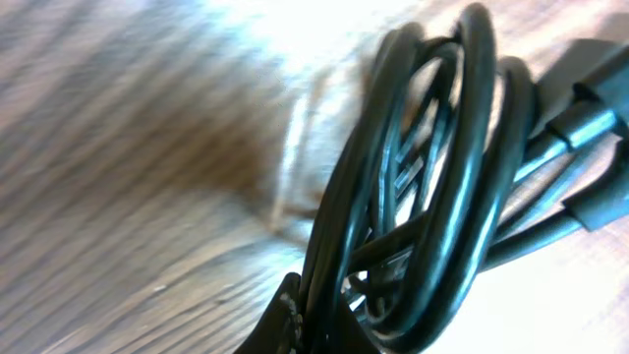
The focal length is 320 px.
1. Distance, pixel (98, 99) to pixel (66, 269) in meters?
My estimate is 0.063 meters.
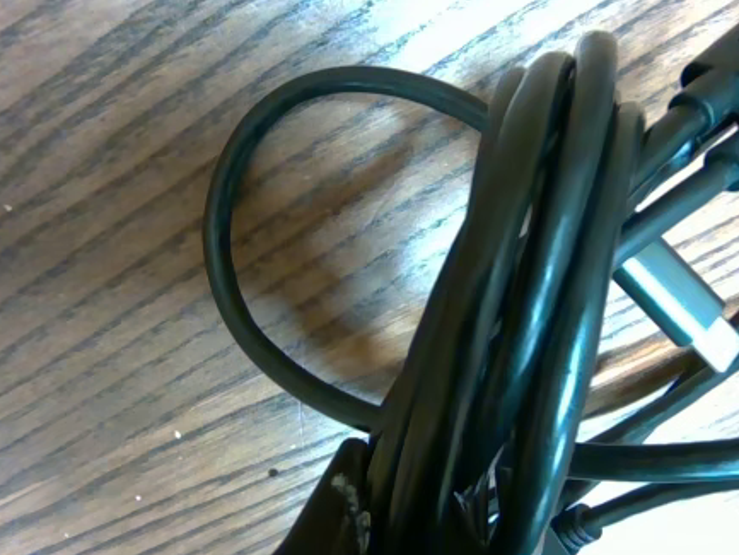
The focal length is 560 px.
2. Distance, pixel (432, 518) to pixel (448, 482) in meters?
My estimate is 0.005 meters.
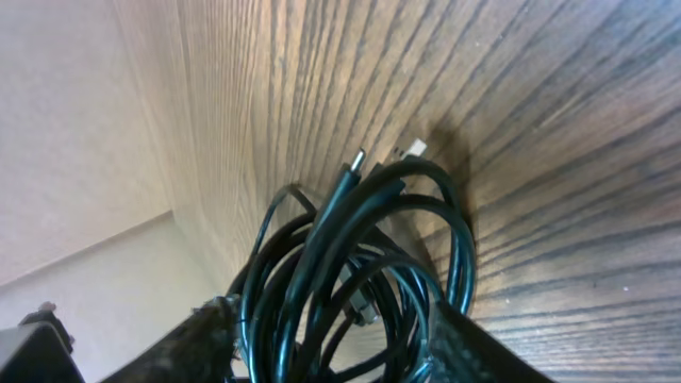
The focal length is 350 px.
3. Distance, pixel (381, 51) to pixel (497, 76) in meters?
My estimate is 0.042 meters.
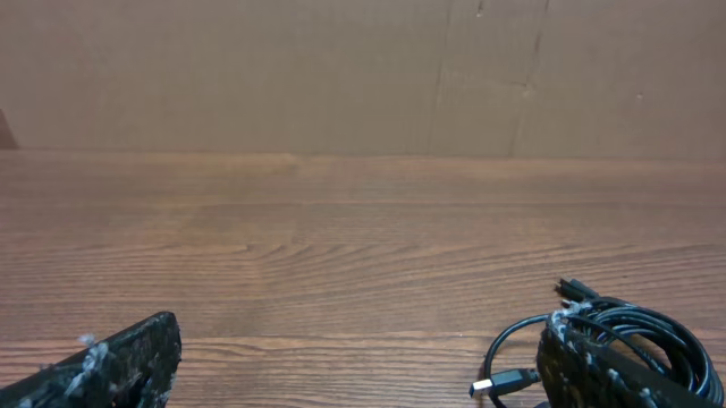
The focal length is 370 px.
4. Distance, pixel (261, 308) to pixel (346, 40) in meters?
My estimate is 0.393 meters.
